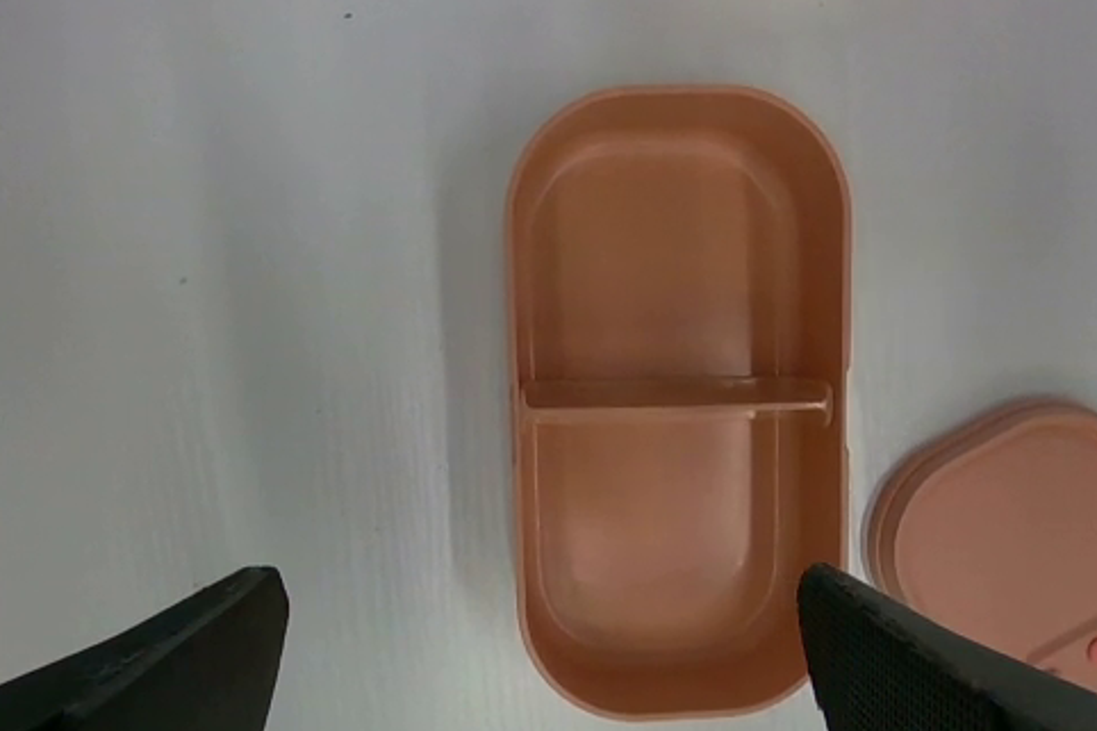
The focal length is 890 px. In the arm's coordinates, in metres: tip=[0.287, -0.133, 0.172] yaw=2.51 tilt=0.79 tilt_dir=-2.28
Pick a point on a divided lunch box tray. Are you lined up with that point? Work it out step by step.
Divided lunch box tray: at (677, 215)
Where the gripper would land if it went straight down: (503, 491)
Gap right in the image ≈ 0.058 m
Gap up in the image ≈ 0.092 m
Image right, in the arm's axes = (cos(yaw), sin(yaw)) = (cos(2.51), sin(2.51)) = (-0.807, 0.590)
Image up, in the arm's axes = (-sin(yaw), cos(yaw)) = (-0.590, -0.807)
Move = gap right × image right + gap up × image up = 0.058 × (-0.807, 0.590) + 0.092 × (-0.590, -0.807) = (-0.101, -0.040) m
New position = tip + move = (0.287, -0.133) + (-0.101, -0.040) = (0.186, -0.173) m
Distance to move = √((-0.101)² + (-0.040)²) = 0.109 m
Lined up (within 0.02 m)? 0.109 ≥ 0.02, so no
